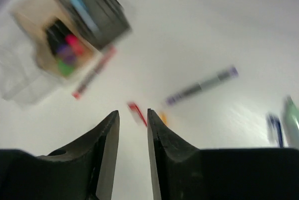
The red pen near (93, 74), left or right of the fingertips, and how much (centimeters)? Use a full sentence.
Measured sideways from the fingers, the position of the red pen near (93, 74) is 8.0 centimetres left.
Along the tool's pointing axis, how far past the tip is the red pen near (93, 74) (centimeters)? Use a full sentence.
Projected onto the approach axis, the distance from the fingertips to the red pen near (93, 74) comes to 17.4 centimetres.
